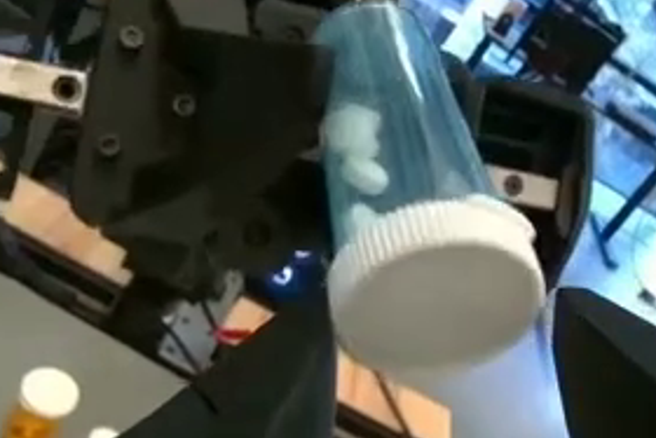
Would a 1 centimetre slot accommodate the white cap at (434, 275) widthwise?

no

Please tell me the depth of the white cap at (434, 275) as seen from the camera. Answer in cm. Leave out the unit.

9.1

